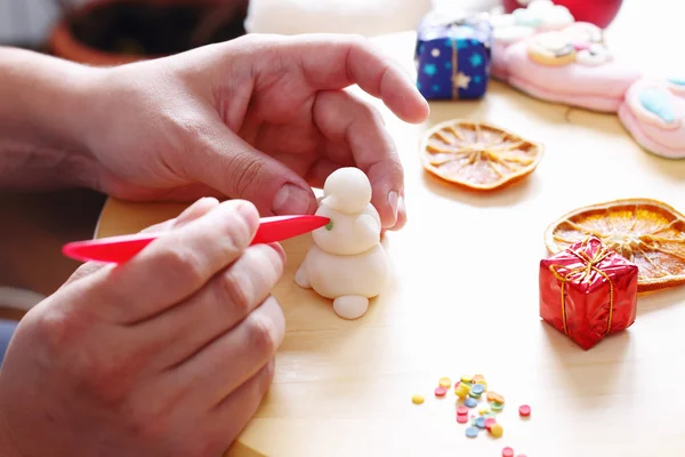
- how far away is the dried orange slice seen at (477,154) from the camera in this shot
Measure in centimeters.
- 61.3 centimeters.
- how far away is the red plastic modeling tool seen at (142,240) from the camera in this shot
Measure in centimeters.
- 44.9 centimeters.
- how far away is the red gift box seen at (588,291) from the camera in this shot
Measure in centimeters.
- 48.2 centimeters.
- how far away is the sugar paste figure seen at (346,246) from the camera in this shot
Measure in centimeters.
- 51.5 centimeters.
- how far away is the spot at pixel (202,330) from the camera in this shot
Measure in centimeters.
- 45.4 centimeters.
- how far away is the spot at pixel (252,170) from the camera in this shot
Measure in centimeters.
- 54.2 centimeters.
